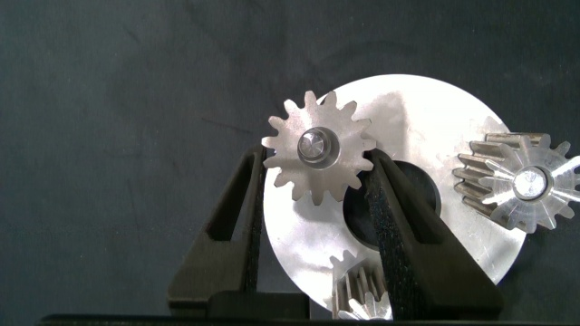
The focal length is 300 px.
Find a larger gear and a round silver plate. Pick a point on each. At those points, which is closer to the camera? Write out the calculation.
Larger gear: pixel (319, 145), depth: about 10.9 cm
Round silver plate: pixel (428, 117), depth: about 15.1 cm
Compare the depths: 10.9 < 15.1
Closer to the camera: larger gear
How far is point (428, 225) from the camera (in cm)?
8.4
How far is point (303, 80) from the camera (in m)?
0.163
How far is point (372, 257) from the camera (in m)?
0.160
